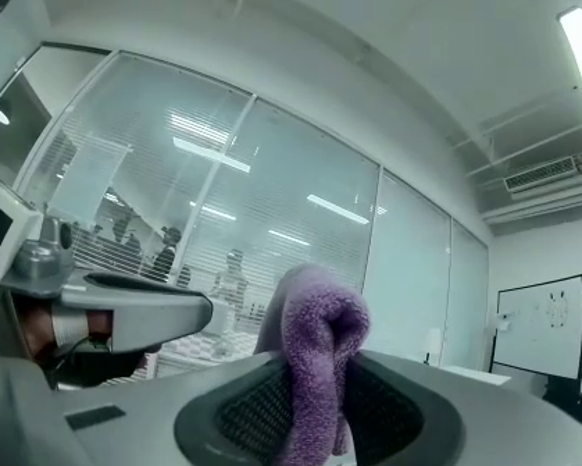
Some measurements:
[request] how far away is the cloth located at (316, 362) from the camera in this shot
Give it in m.
[reply] Roughly 0.08 m.
[request] how far away is the point at (517, 252) from the camera in this shot
Give it in m.
[reply] Roughly 1.81 m.
[request] how far away is the point at (432, 118) from the camera in this shot
Give it in m.
[reply] Roughly 1.97 m.
[request] how far away is the point at (495, 110) from the camera in this shot
Give it in m.
[reply] Roughly 1.43 m.
[request] how far away is the point at (485, 259) from the camera in this shot
Give it in m.
[reply] Roughly 2.08 m.
[request] how far away is the point at (136, 263) from the camera in this shot
Give it in m.
[reply] Roughly 0.93 m.
[request] What's the distance to the point at (317, 100) from the camera position? Give it in m.
[reply] Roughly 1.48 m.
[request] Is the gap between the camera and the point at (413, 178) smaller than 0.7 m? (Y/N)
[reply] N.
